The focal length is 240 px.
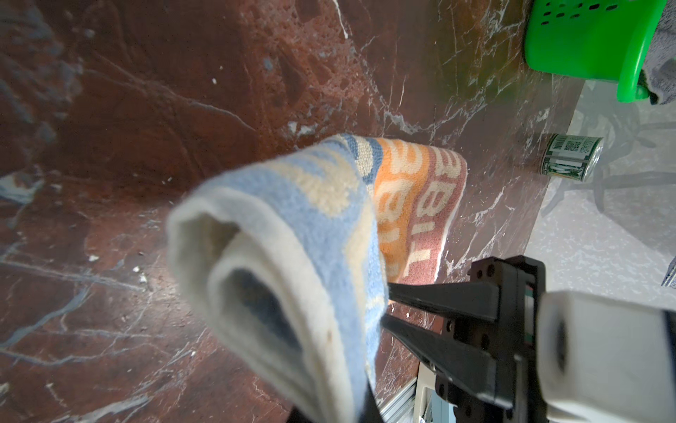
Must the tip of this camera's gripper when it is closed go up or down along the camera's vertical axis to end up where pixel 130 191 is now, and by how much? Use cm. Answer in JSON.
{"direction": "up", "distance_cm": 5.8}

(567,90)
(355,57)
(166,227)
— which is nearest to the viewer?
(166,227)

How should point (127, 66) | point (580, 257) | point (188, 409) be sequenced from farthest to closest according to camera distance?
point (580, 257)
point (127, 66)
point (188, 409)

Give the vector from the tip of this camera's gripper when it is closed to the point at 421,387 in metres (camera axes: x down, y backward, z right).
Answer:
(0.216, -0.290, 0.138)

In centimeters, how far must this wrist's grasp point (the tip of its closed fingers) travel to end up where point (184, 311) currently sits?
9.1

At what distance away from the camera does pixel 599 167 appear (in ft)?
1.70

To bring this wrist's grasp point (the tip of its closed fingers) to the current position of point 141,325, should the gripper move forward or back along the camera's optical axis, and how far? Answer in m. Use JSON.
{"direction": "forward", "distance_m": 0.025}

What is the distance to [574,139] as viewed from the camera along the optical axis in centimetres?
41.7

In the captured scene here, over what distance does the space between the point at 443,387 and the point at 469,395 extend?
0.11 meters

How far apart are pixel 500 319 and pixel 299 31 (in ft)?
0.60

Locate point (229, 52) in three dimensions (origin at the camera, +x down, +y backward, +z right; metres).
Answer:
(-0.067, -0.107, -0.049)

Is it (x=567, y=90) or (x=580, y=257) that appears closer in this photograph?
(x=567, y=90)

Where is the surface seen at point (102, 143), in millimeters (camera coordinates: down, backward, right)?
(-24, -92, -91)

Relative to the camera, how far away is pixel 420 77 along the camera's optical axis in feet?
0.61

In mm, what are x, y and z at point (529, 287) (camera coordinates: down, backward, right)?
(44, -144, 117)

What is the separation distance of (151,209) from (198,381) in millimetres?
73

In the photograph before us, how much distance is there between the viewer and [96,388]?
0.381 ft

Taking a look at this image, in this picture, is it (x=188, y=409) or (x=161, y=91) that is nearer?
(x=188, y=409)

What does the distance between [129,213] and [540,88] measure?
0.47m

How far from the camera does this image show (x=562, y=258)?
60.0cm

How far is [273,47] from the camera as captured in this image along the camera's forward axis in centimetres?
11.7

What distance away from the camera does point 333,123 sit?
15.1 centimetres

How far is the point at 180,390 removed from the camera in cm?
6.6

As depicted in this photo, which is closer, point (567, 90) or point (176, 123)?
point (176, 123)

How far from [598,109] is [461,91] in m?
0.52

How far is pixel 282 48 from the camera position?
0.12 m

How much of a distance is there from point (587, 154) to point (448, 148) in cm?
34.6
